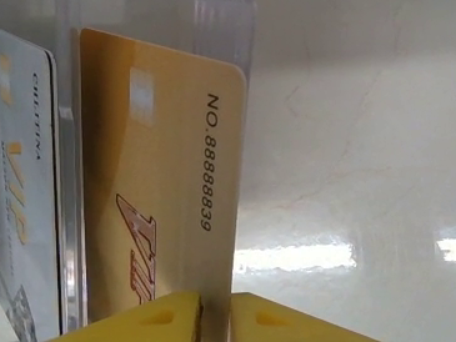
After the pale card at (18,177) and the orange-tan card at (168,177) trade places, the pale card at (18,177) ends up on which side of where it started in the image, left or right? right
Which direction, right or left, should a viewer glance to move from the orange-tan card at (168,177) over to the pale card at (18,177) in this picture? left
